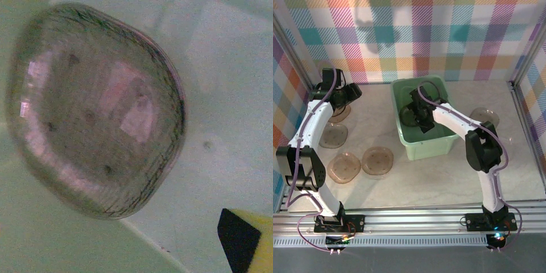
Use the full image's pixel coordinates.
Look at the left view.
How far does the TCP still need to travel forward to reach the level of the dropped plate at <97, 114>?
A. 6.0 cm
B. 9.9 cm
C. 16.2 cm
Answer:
B
